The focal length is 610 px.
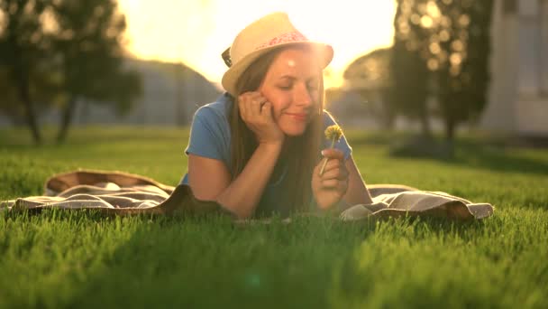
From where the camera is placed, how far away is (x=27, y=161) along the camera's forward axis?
28.5ft

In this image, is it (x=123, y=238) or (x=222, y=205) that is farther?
(x=222, y=205)

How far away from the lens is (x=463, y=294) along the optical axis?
2.38 meters

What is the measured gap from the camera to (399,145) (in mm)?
23984

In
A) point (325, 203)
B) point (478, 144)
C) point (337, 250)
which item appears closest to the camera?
point (337, 250)

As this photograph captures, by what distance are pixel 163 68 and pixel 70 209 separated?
52.0 meters

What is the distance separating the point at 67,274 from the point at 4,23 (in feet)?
101

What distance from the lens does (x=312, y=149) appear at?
4.38m

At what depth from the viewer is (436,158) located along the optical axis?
72.1 ft

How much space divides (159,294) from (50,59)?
3336cm

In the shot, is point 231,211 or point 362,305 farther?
point 231,211

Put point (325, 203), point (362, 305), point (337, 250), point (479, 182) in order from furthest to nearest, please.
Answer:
point (479, 182), point (325, 203), point (337, 250), point (362, 305)

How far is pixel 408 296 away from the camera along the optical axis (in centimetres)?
227

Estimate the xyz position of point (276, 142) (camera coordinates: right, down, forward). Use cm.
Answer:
(1, -8, 395)

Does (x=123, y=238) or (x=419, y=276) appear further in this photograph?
(x=123, y=238)

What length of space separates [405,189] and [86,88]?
3083 cm

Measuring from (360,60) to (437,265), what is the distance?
67.4m

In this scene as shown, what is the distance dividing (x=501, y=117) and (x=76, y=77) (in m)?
23.5

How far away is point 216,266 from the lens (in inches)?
109

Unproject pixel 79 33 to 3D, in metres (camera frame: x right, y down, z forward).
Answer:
(-10.69, -6.62, 33.44)

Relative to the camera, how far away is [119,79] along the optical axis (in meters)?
38.1

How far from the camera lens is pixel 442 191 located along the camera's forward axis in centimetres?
755

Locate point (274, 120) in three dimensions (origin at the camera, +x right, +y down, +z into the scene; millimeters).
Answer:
(3, -221, 3977)
